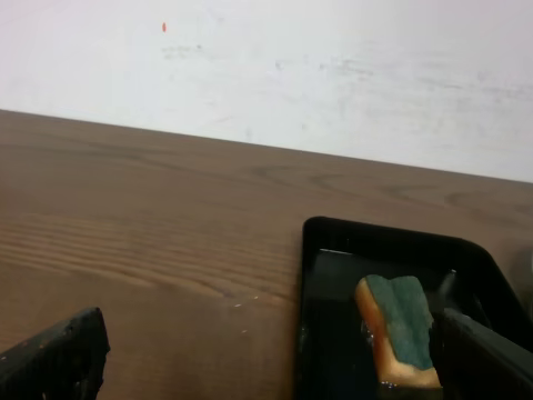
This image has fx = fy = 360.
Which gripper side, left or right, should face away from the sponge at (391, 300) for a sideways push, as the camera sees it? left
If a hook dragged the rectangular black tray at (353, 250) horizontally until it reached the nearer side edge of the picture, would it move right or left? right
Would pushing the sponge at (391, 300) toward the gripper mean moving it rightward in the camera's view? no
